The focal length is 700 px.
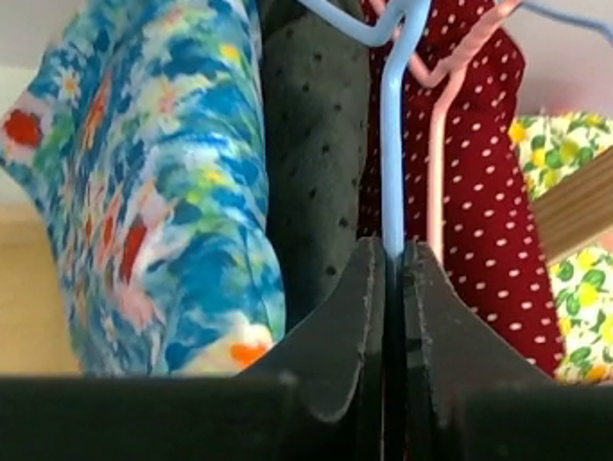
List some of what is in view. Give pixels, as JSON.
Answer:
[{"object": "floral skirt", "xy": [149, 174]}]

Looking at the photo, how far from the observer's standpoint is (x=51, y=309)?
619 mm

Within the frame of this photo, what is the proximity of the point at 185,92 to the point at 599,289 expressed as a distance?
1.648ft

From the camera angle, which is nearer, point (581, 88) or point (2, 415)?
point (2, 415)

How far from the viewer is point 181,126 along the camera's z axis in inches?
10.92

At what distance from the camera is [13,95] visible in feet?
2.258

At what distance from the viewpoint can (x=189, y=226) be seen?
0.254 m

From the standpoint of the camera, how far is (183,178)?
0.263m

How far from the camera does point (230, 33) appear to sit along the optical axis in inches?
12.15

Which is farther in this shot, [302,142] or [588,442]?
[302,142]

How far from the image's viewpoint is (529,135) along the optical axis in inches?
26.68

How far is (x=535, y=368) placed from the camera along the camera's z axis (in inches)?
3.08

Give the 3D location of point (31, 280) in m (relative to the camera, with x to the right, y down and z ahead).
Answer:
(-0.225, 0.039, 0.623)

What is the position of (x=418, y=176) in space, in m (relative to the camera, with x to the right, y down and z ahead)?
(0.059, -0.028, 0.359)

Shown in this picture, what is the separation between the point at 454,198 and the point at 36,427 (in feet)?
1.086

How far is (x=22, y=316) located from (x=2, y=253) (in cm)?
5.7

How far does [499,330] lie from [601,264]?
2.012ft

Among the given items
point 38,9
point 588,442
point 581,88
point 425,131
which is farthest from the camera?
point 581,88
